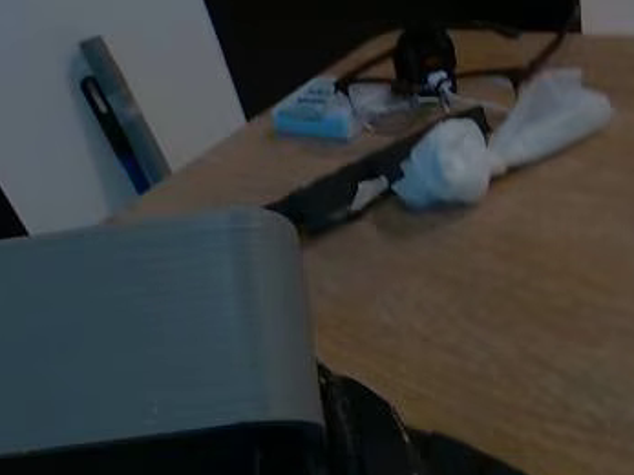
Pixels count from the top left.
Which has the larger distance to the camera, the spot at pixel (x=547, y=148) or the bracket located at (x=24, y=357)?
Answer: The spot at pixel (x=547, y=148)
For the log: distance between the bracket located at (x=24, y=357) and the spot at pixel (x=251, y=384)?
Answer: 2.5 cm
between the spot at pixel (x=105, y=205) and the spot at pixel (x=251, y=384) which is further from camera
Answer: The spot at pixel (x=105, y=205)
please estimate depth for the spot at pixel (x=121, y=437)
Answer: 7.4 cm
